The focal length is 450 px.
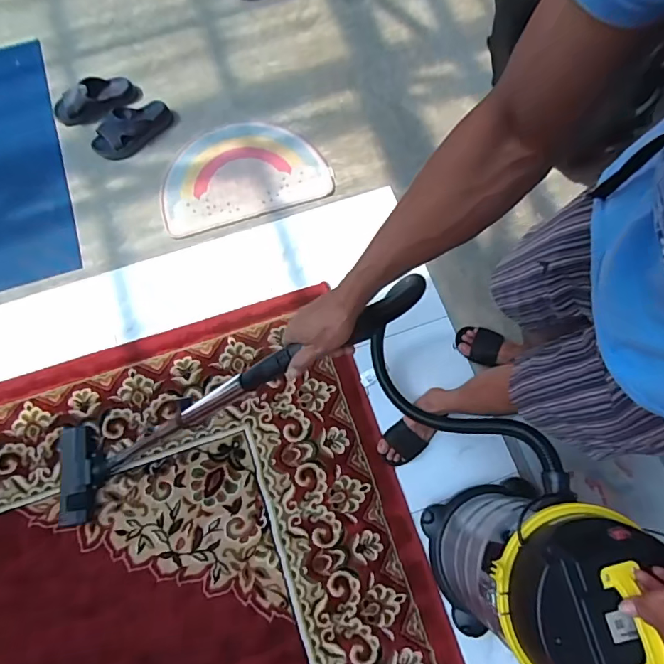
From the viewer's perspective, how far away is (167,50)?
147.3 cm

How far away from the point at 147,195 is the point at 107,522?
36.82 inches

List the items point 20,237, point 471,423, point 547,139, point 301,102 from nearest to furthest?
1. point 547,139
2. point 471,423
3. point 20,237
4. point 301,102

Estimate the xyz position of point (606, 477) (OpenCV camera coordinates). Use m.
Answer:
(0.764, 0.405, 1.254)

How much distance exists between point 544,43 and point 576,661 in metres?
0.778

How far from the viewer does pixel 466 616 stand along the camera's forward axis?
1.068 m

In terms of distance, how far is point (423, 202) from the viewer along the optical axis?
47.1cm

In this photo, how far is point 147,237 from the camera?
53.51 inches

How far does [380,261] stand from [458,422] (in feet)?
2.339

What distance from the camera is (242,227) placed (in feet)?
4.521

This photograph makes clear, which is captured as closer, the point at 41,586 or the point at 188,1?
the point at 41,586

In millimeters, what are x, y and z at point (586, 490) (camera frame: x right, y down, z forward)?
(687, 429, 1213)

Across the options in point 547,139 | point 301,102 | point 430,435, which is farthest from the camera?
point 301,102

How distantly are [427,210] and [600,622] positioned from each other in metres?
0.644

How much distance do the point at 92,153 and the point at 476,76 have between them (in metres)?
1.276

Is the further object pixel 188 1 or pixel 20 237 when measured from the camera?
pixel 188 1

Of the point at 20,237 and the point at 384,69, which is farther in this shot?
the point at 384,69

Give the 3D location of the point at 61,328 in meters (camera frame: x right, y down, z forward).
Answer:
(-0.774, -0.009, 1.287)

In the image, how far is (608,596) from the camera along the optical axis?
64.9 cm

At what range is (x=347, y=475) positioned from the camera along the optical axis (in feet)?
3.967

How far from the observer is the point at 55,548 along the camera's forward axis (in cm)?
112.0

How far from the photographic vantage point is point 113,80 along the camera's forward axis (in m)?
1.387

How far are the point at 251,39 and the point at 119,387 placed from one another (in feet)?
3.941
